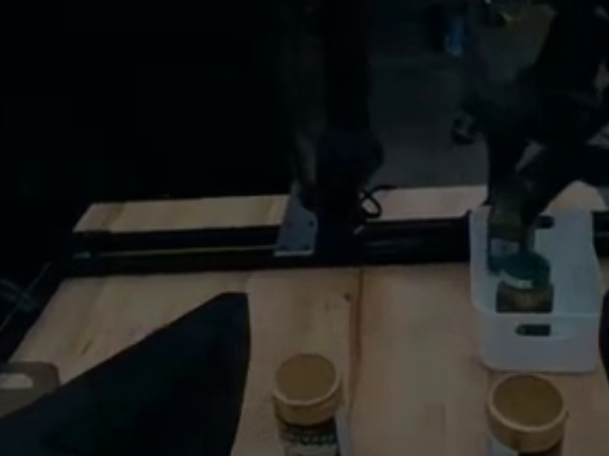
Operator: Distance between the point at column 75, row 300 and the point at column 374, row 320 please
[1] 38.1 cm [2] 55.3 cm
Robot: 1
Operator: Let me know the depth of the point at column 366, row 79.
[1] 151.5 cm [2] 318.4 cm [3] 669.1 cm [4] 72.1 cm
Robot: 4
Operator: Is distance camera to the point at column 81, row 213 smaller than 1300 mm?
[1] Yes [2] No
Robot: 1
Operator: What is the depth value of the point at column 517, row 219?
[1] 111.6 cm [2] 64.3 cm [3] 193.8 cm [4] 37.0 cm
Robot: 2
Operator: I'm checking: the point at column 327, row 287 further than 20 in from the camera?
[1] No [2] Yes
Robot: 2
